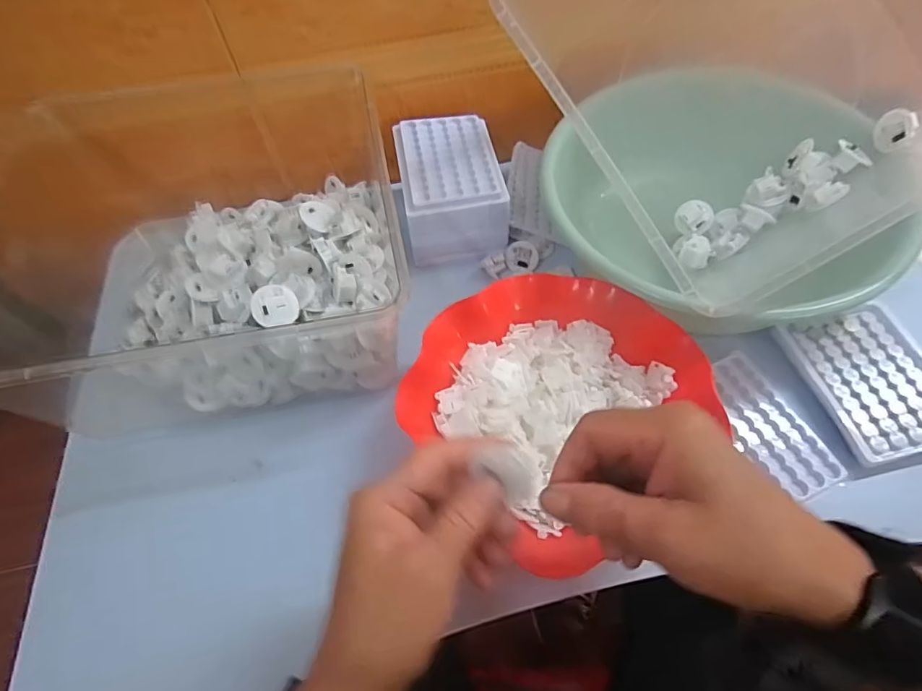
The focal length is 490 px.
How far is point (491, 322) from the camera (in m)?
0.357
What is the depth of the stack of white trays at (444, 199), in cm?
50.6
